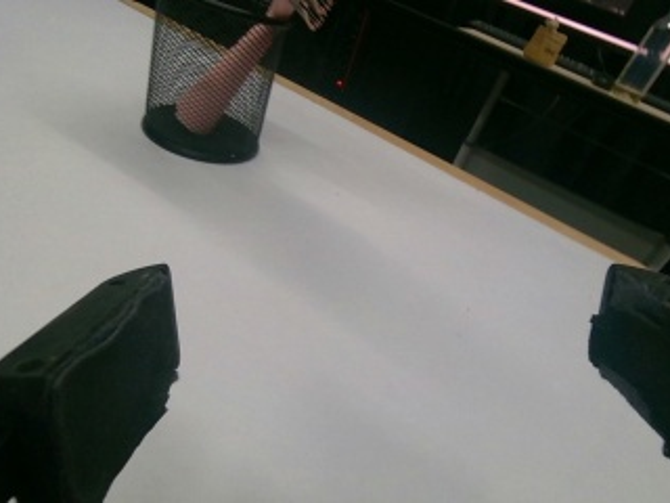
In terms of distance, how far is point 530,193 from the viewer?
65.00 inches

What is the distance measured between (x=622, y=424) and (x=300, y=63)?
1731 millimetres

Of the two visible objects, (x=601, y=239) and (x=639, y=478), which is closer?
(x=639, y=478)

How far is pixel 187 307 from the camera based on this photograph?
0.653 ft

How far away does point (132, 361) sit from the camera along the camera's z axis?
74 mm

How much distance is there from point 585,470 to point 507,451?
38mm

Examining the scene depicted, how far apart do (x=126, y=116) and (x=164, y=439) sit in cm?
25.6

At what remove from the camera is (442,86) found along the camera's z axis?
1.667m

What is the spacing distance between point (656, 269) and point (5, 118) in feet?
5.720

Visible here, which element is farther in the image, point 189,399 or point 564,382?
point 564,382

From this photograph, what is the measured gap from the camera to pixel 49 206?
0.223 metres

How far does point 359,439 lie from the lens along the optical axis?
6.82 inches

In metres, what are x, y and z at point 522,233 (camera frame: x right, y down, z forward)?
(0.162, -0.015, 0.389)

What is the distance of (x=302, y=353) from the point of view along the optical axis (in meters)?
0.199

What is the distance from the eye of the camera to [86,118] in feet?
1.005

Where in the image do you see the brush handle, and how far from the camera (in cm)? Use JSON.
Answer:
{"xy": [222, 80], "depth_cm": 28.1}

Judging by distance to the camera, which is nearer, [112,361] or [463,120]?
[112,361]

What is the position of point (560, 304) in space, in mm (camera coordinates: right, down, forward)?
(154, 37, 307)
